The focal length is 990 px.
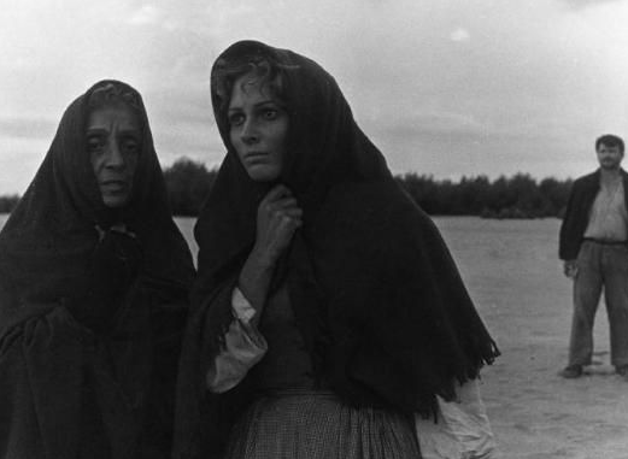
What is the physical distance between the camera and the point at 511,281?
20.1 metres

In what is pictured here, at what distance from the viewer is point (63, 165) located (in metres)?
3.00

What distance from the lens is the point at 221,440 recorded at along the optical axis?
2553 millimetres

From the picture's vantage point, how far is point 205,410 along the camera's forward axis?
8.24 ft

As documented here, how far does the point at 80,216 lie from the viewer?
2975mm

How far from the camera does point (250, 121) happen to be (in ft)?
8.12

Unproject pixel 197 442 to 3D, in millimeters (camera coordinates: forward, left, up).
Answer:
(2534, 299, -546)

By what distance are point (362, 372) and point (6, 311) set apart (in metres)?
1.12

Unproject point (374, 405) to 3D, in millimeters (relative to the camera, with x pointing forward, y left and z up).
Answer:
(2430, -148, -432)

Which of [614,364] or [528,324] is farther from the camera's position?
[528,324]

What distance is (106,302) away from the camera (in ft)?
9.51

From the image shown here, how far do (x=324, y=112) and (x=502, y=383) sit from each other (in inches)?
254

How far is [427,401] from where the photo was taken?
2372 millimetres

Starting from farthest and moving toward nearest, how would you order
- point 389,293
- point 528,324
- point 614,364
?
point 528,324
point 614,364
point 389,293

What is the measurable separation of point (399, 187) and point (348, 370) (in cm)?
49

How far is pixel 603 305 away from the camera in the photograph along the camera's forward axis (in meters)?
17.1

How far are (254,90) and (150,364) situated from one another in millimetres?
926

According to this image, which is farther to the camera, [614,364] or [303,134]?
[614,364]

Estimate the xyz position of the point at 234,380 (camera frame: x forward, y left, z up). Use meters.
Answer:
(2.48, 0.20, -0.38)

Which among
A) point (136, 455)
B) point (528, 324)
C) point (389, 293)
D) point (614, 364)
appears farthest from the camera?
point (528, 324)

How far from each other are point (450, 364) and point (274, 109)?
0.77 metres

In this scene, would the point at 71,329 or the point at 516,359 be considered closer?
the point at 71,329

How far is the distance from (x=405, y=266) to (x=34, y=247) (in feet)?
3.80
